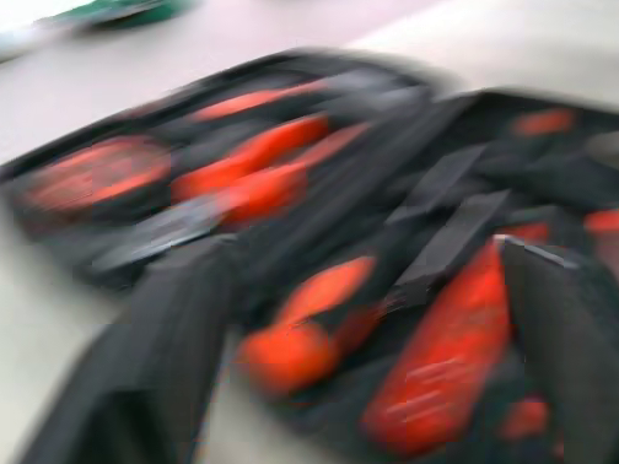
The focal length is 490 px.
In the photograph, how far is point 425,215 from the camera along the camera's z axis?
7.87 inches

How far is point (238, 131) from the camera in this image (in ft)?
0.826

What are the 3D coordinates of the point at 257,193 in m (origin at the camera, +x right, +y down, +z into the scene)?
(-0.021, -0.016, 0.196)

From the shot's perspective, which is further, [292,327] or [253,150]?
[253,150]

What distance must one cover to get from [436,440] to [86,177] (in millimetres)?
176

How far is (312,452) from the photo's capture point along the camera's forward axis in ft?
0.433

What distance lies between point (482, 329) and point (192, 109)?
204 millimetres

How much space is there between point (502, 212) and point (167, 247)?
13.6 cm

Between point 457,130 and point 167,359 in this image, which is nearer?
point 167,359

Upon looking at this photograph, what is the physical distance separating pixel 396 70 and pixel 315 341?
23.2 centimetres

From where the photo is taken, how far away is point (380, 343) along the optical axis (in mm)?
155

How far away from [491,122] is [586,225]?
105mm

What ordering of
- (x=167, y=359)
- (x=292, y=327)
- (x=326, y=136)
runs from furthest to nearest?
(x=326, y=136) > (x=292, y=327) > (x=167, y=359)

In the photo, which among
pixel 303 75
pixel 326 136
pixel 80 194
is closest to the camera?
pixel 80 194

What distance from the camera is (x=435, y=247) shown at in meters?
0.186

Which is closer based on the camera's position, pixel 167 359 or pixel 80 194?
pixel 167 359

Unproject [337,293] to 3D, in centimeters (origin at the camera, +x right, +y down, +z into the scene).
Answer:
(0.9, 2.0, 15.6)

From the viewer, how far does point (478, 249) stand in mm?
184

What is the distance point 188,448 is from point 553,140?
0.793ft

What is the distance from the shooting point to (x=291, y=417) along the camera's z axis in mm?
129

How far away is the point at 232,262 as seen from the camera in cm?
10.4

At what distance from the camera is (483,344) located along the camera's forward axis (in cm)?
14.3

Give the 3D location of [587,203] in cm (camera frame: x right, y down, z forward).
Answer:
(12.1, -1.3, 20.5)
